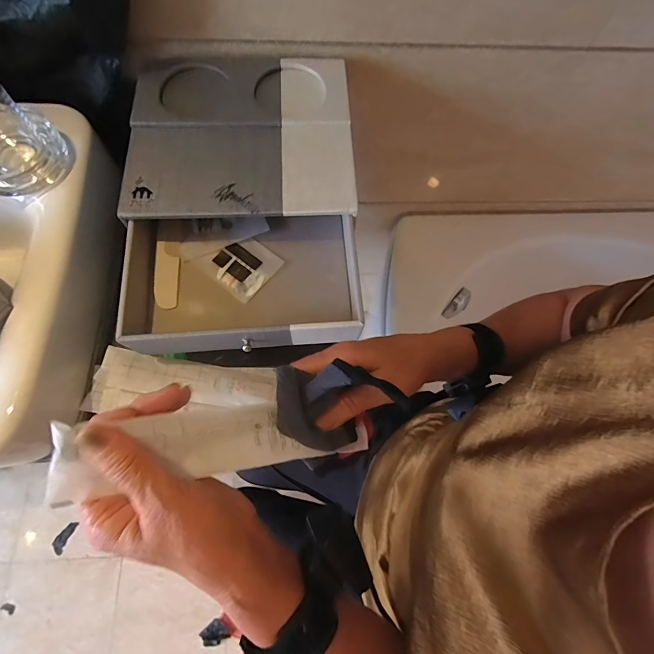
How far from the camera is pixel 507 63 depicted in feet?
1.59

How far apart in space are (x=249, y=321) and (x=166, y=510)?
22.7 cm

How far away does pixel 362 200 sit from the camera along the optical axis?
73.1cm

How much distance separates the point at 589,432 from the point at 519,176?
25.22 inches

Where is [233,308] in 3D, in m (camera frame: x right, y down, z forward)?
(-0.104, -0.021, 0.398)

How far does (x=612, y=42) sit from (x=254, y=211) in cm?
52.3

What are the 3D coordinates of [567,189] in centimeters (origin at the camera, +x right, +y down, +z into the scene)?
(50.4, -28.7, 74.3)

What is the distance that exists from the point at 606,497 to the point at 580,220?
2.777 ft

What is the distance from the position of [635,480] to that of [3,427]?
0.52 metres

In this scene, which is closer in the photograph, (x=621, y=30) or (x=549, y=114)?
(x=621, y=30)

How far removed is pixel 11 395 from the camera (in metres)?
0.37

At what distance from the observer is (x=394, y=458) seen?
0.41 metres

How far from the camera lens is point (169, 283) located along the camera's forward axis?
0.40m

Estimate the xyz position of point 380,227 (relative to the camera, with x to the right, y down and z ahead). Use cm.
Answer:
(12.3, -22.9, 81.5)

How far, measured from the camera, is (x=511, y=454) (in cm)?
23.9

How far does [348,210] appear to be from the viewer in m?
0.38

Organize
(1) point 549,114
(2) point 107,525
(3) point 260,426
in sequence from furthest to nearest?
(1) point 549,114, (3) point 260,426, (2) point 107,525

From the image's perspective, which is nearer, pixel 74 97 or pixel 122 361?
pixel 122 361

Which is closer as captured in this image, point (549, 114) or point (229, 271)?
point (229, 271)

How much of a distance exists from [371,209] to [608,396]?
2.037 feet

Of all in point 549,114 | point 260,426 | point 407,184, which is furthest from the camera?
point 407,184

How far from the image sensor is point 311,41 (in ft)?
1.42

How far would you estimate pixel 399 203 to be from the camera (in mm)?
751
